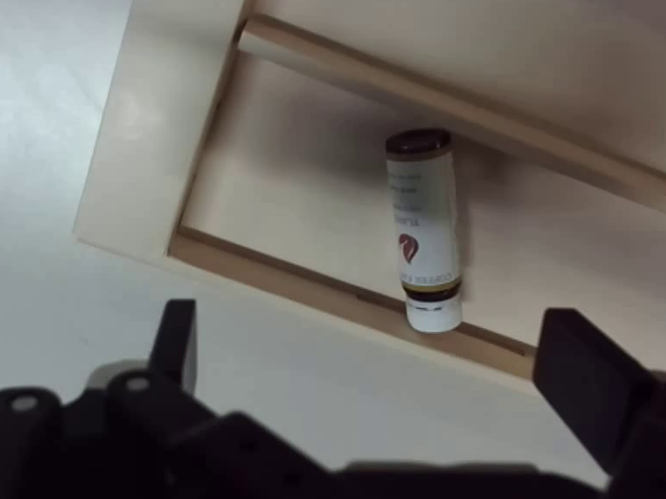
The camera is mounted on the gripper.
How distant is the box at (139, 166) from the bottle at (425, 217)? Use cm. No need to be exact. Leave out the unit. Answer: 11
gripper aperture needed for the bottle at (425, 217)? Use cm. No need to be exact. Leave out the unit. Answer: 2
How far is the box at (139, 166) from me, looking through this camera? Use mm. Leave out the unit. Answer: 235
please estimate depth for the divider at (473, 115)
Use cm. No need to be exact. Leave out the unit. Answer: 23
